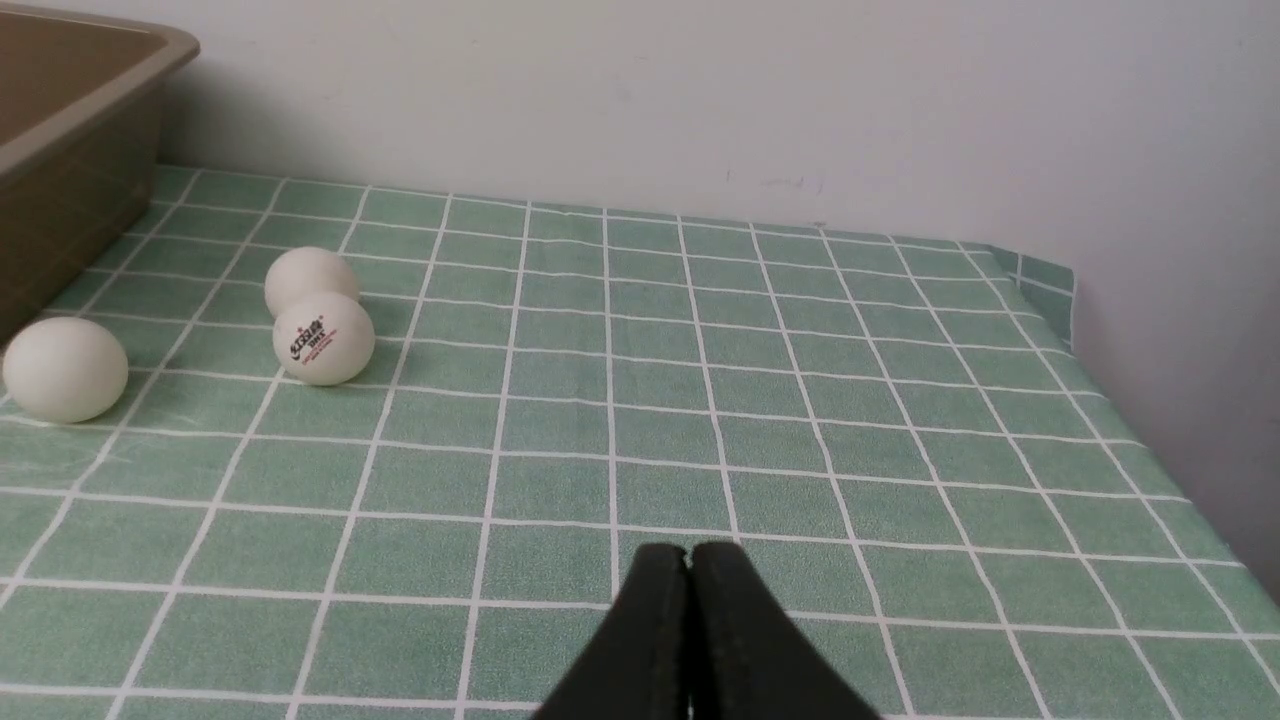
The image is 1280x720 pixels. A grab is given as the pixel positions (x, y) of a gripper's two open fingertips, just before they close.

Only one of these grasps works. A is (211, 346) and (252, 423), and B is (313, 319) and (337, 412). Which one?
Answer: B

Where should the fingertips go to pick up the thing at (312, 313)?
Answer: [[260, 391], [388, 334]]

